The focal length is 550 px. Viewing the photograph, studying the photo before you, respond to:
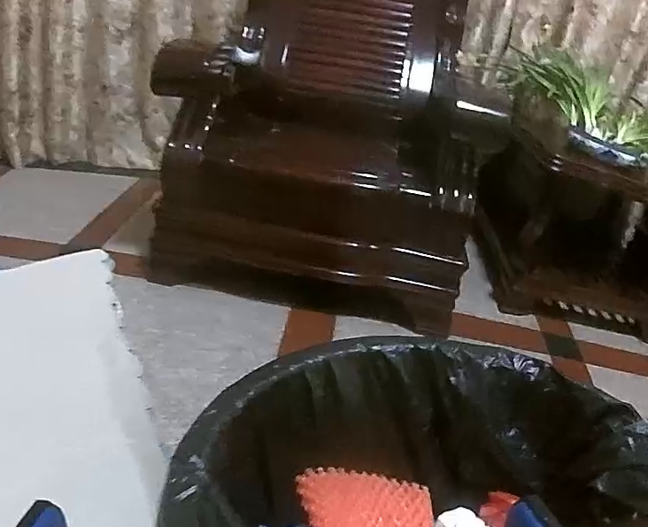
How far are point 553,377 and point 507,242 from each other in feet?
4.119

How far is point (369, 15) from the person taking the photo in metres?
1.634

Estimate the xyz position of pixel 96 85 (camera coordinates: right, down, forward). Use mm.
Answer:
(-891, -747, 1979)

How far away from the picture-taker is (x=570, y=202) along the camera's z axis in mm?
1415

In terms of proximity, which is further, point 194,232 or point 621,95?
point 621,95

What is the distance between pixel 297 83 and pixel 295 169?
0.552 meters

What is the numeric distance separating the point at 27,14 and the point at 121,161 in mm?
778

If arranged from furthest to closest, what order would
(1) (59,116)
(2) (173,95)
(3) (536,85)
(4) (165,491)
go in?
(1) (59,116) → (3) (536,85) → (2) (173,95) → (4) (165,491)

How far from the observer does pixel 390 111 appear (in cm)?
168.0

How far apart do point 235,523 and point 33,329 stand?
0.873ft

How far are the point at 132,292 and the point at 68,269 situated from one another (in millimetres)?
874

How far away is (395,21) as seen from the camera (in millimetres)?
1633

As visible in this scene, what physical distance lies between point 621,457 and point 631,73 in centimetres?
186.6

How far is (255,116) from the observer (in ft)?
5.564

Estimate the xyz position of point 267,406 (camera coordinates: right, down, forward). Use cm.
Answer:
(-3.8, 9.6, 35.4)

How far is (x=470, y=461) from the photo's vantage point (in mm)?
416

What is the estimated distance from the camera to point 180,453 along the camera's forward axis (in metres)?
0.290

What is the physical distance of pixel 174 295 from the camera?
1.369m

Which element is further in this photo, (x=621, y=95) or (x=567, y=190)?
(x=621, y=95)

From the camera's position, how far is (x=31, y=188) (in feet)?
6.178

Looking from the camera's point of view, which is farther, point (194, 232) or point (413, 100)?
point (413, 100)

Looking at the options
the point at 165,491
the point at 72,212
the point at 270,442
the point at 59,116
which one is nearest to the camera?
the point at 165,491

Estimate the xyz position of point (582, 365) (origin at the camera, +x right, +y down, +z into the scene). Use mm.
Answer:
(713, 255, 1349)
